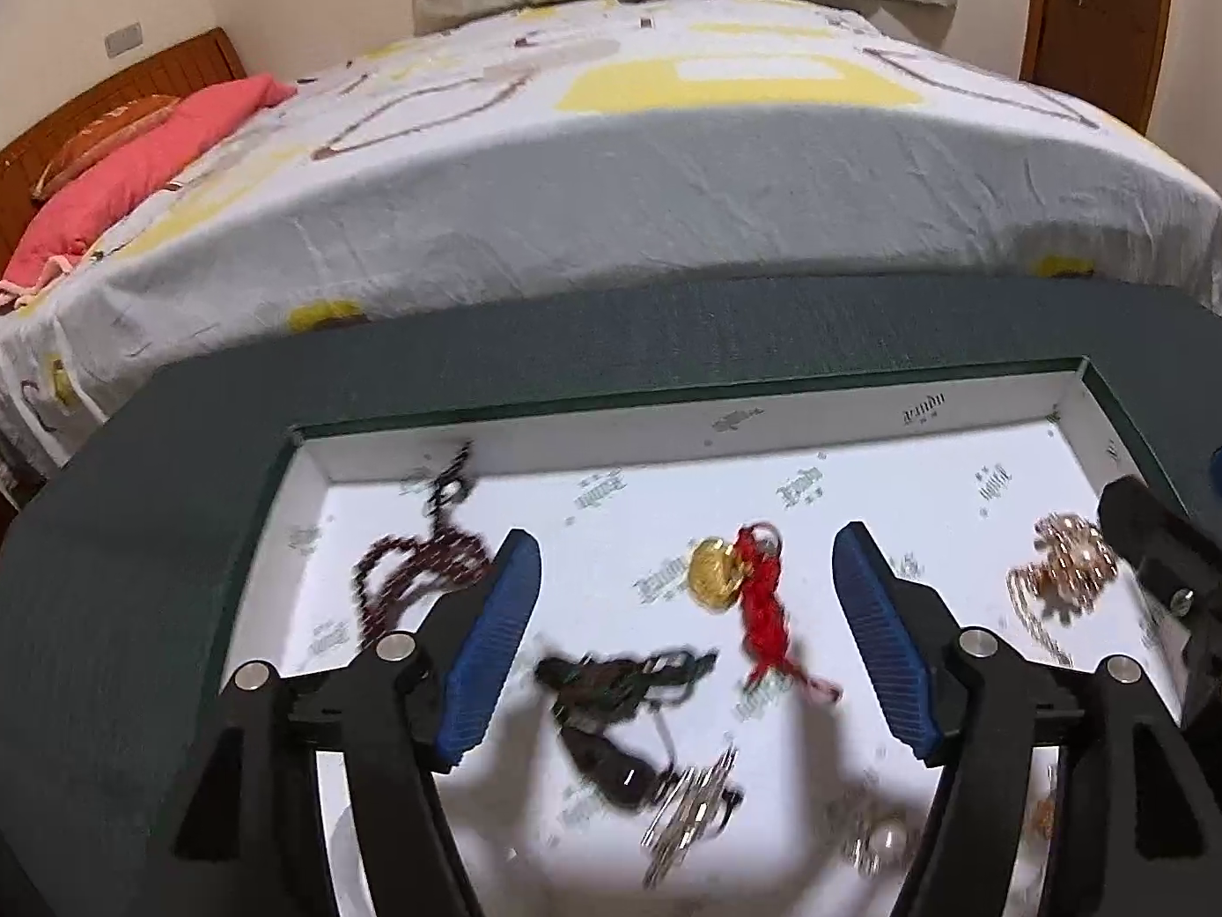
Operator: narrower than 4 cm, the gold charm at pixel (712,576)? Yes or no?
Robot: Yes.
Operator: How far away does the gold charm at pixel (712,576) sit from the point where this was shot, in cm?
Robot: 16.1
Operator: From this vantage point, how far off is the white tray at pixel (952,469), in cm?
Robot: 19.0
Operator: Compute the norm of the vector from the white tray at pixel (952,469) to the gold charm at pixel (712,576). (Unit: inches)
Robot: 4.0
